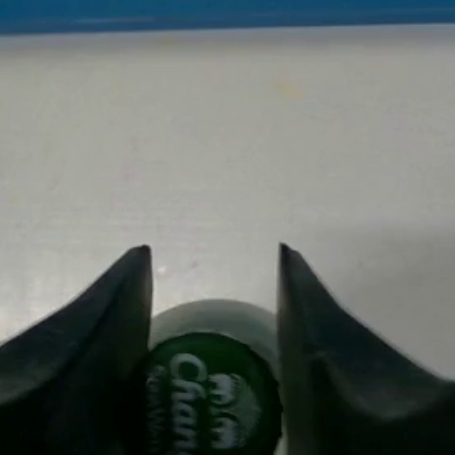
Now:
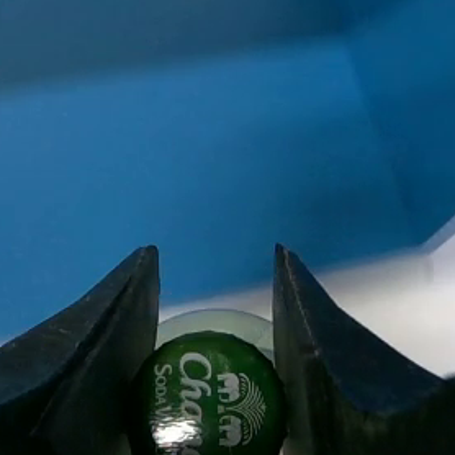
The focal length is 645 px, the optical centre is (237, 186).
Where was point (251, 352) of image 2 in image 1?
on the gripper
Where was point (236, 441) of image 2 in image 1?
on the gripper
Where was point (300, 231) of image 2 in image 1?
out of view
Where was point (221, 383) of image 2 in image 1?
on the gripper
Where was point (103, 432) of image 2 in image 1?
on the gripper
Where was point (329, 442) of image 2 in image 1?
on the gripper
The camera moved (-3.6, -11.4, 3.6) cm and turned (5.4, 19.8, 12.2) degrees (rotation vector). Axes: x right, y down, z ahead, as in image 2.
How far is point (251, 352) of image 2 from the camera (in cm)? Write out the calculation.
Same point in image 1: it moves with the camera, so can't triangulate
Depth ≈ 8.7 cm
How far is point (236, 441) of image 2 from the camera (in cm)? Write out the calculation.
Same point in image 1: it moves with the camera, so can't triangulate
Depth ≈ 3.2 cm
